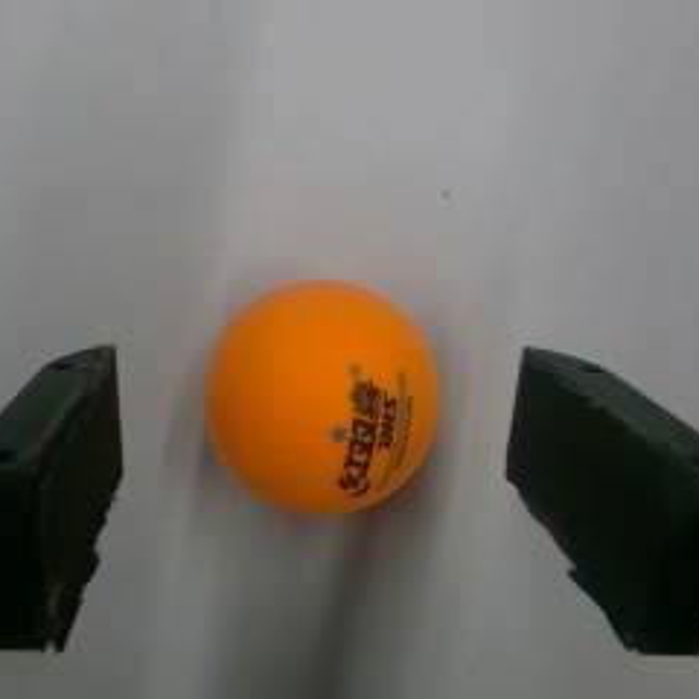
To grasp the orange ball, what opening width is needed? 3.7 cm wide.
